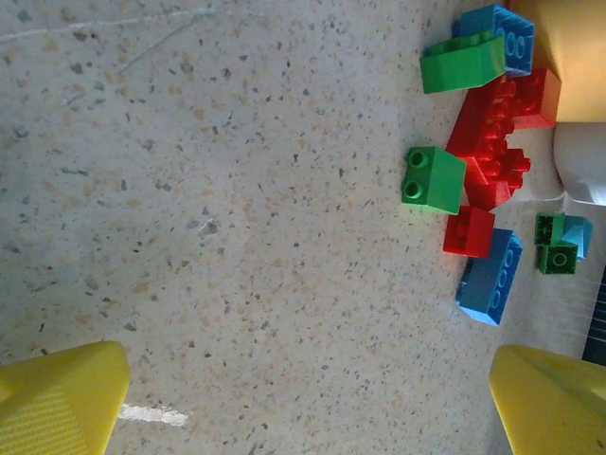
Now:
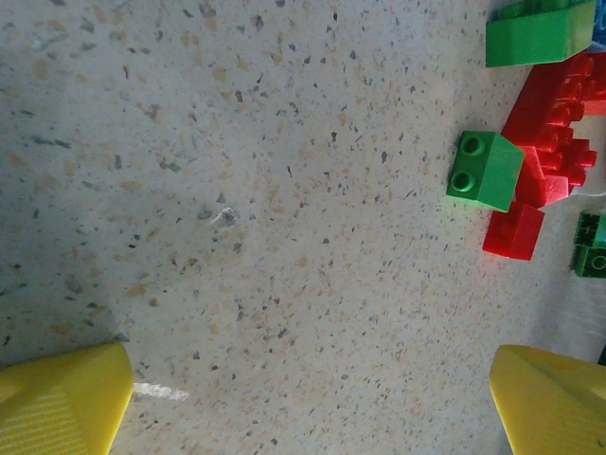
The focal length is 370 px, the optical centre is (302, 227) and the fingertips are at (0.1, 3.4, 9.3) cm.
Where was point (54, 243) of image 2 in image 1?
[77, 249]
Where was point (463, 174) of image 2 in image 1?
[413, 184]
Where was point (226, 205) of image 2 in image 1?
[210, 216]
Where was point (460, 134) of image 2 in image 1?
[408, 150]
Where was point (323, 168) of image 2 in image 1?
[288, 183]
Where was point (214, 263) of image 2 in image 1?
[202, 264]
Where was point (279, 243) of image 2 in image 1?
[256, 247]
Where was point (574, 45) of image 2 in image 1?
[489, 73]
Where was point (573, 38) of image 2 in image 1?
[487, 68]
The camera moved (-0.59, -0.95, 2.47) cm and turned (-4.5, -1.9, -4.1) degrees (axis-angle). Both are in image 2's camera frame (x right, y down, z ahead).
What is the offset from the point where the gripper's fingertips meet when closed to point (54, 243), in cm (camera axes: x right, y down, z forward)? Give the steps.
In image 1: (77, 249)
Lens distortion: small
With the camera's turn undone = (77, 249) rotated by (4.5, 1.9, 4.1) degrees = (94, 204)
Disparity in x = 94 - 54 = 40 px
Pixels from centre = 94 - 302 = -208 px
Depth = (focal length * move right - pixels from centre * move ahead) / disparity = (370 * (-0.59) - (-208) * 2.47) / 40 = (-218.3 - (-513.76)) / 40 = 295.46 / 40 = 7.4 cm
Right of the camera = (x - centre x) * depth / focal length = (54 - 302) * 7.4 / 370 = -5.0 cm
Down from the camera = (y - centre y) * depth / focal length = (243 - 227) * 7.4 / 370 = 0.3 cm
Offset = (right, down, depth) - fingertips = (-5.0, 0.3, 7.4) - (0.1, 3.4, 9.3) = (-5.1, -3.1, -1.9) cm
Between the fingers? no
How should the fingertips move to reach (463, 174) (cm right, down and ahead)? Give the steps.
In image 1: (413, 184)
Lens distortion: small
With the camera's turn undone = (413, 184) rotated by (4.5, 1.9, 4.1) degrees = (432, 162)
Disparity in x = 432 - 463 = -31 px
Pixels from centre = 432 - 302 = 130 px
Depth = (focal length * move right - pixels from centre * move ahead) / disparity = (370 * (-0.59) - 130 * 2.47) / (-31) = (-218.3 - 321.1) / (-31) = -539.4 / (-31) = 17.4 cm
Right of the camera = (x - centre x) * depth / focal length = (463 - 302) * 17.4 / 370 = 7.6 cm
Down from the camera = (y - centre y) * depth / focal length = (174 - 227) * 17.4 / 370 = -2.5 cm
Offset = (right, down, depth) - fingertips = (7.6, -2.5, 17.4) - (0.1, 3.4, 9.3) = (7.5, -5.9, 8.1) cm
Between the fingers? no
